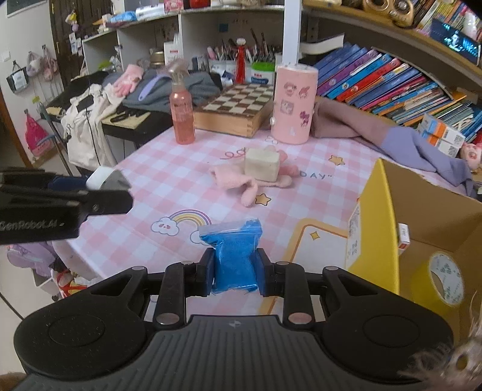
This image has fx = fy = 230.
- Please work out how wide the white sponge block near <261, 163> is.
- 5.3 cm.
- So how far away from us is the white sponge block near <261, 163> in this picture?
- 33.9 cm.
